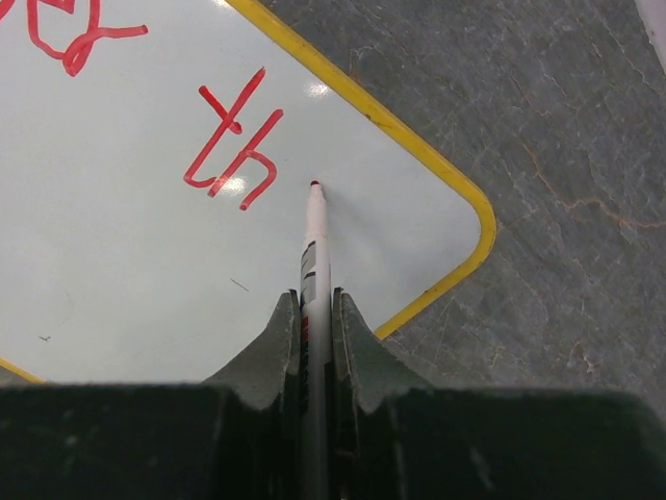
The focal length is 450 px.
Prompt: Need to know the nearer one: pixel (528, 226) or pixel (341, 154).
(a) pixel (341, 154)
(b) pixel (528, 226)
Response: a

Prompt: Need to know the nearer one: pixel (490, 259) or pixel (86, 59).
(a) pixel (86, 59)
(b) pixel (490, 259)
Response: a

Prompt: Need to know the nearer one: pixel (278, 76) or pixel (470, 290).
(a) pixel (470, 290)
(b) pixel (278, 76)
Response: b

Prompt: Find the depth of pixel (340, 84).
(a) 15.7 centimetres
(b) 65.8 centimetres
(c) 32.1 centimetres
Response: a

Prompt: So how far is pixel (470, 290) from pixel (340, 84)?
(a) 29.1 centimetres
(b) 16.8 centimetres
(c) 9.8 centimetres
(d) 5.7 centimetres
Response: a

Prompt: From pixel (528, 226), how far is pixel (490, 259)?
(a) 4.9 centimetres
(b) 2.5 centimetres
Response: a

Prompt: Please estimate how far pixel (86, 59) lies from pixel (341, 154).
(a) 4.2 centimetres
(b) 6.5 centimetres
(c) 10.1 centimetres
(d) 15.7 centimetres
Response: c

